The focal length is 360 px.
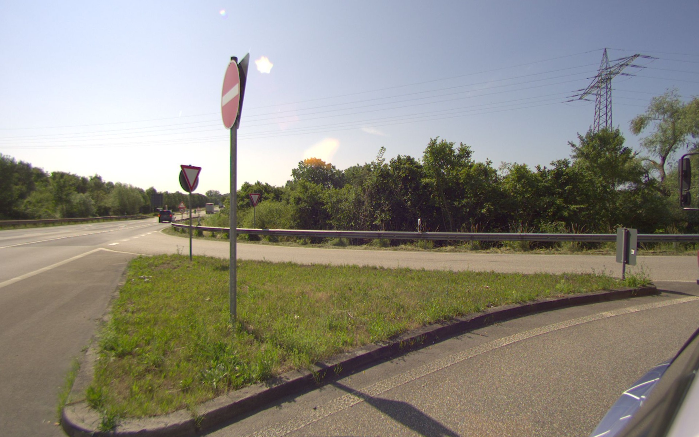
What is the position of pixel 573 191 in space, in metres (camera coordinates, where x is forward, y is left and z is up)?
(23.63, -14.96, 1.42)

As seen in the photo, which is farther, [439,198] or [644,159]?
[644,159]

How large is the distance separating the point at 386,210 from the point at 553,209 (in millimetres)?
10019

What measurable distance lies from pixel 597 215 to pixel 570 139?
18.7 feet

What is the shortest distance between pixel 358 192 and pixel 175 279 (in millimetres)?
19547

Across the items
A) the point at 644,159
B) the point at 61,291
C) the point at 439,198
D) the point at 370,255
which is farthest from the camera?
the point at 644,159

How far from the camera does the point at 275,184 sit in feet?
182

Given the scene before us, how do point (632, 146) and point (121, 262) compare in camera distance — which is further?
point (632, 146)

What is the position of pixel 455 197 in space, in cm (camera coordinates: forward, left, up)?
(2443, -747, 110)

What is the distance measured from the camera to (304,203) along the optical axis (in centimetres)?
2815

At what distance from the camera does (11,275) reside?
8.56 meters

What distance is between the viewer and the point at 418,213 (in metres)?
23.9

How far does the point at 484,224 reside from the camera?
22.6 m

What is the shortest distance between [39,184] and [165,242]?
276ft

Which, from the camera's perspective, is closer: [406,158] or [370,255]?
[370,255]

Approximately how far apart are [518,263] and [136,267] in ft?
35.8

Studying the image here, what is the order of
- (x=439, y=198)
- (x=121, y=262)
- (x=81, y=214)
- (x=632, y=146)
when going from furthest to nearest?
1. (x=81, y=214)
2. (x=632, y=146)
3. (x=439, y=198)
4. (x=121, y=262)

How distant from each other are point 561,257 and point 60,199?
195 ft

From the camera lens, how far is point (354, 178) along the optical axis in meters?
24.9

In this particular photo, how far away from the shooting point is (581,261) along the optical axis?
11591 mm

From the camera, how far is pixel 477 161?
73.0 ft

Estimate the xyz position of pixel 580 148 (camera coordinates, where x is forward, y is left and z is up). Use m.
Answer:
(26.51, -17.32, 4.68)

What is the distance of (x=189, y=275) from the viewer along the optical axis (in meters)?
8.04
